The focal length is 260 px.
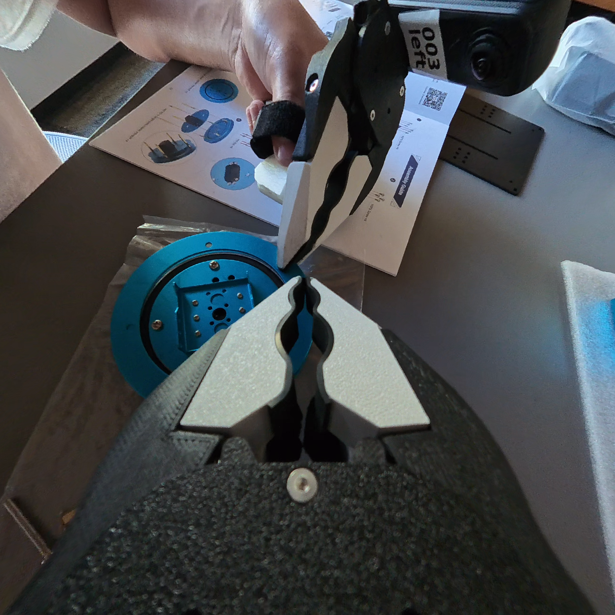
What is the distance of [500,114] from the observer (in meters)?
0.31

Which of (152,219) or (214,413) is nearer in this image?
(214,413)

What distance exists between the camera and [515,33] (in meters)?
0.12

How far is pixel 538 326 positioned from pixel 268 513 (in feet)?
0.80

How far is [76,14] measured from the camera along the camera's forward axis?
0.889 ft

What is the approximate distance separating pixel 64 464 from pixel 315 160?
0.22 metres

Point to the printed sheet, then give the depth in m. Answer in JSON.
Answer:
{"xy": [206, 126], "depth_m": 0.250}

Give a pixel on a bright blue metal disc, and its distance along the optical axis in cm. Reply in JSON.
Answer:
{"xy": [159, 299], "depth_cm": 15.8}

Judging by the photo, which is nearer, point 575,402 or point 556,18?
point 556,18

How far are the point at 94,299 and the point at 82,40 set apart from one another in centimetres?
198.1

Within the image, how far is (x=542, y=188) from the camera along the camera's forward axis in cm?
26.4

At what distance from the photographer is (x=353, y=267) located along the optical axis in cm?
20.5

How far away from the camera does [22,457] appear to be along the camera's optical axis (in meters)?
0.14

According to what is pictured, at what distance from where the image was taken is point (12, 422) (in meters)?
0.14

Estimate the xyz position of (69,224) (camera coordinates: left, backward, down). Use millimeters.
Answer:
(180, -194, -62)

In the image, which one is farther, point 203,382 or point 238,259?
point 238,259

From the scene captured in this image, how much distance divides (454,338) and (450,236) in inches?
3.72

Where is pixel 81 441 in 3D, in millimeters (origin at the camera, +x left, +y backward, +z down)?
(125, -142, 74)

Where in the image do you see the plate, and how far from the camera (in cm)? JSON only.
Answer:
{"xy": [492, 133], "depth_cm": 29.0}

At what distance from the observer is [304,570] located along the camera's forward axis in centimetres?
4.0

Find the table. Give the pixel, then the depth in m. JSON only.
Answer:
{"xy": [466, 299], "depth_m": 0.204}
